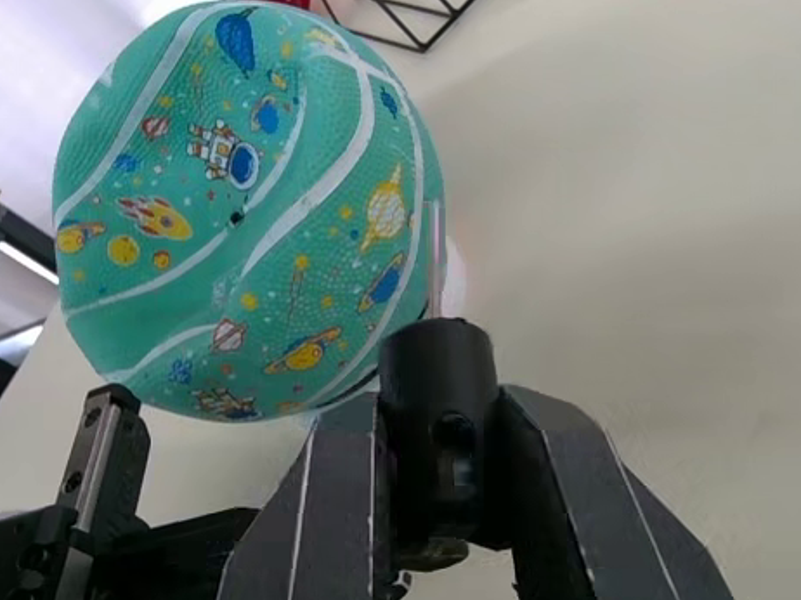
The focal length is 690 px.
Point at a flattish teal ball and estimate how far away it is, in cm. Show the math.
Position in the image: (247, 179)
Edges: (211, 419), (276, 6)
Span in the image = √((276 − 211)² + (419 − 6)²) = 418 px
Physical span ≈ 14.9 cm
Depth = focal length × physical span ÷ span in the image = 690 × 14.9 ÷ 418 = 24.6 cm
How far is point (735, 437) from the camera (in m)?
0.18
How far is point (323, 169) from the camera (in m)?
0.23
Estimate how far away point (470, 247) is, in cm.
30.9
